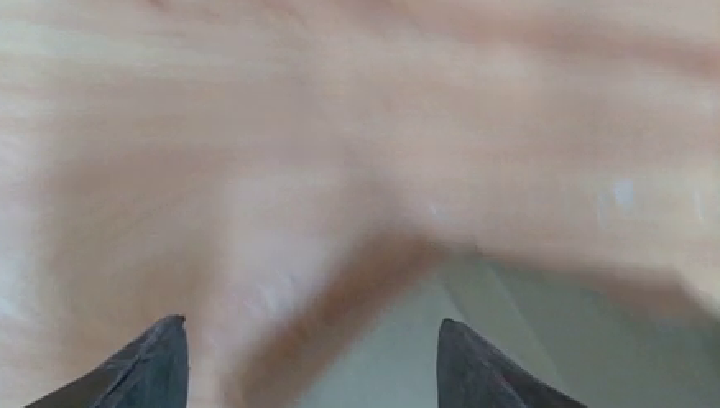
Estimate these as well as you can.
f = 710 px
<question>At what distance from the camera does the point at (683, 60) appear? Use centimeters.</question>
<answer>28.7 centimeters</answer>
<question>The point at (668, 55) is how far from the point at (276, 366)? Use centimeters.</question>
<answer>19.0 centimeters</answer>
<question>Checking: how far is the point at (563, 196) from my camera right now? Use centimeters.</question>
<answer>26.8 centimeters</answer>
<question>What's nearer the camera in this picture, the point at (668, 55) or the point at (276, 366)?</question>
<answer>the point at (276, 366)</answer>
<question>For this image, determine the depth of the point at (311, 171). Use centimeters.</question>
<answer>23.1 centimeters</answer>
<question>The point at (106, 127) — depth? Use centimeters.</question>
<answer>20.7 centimeters</answer>
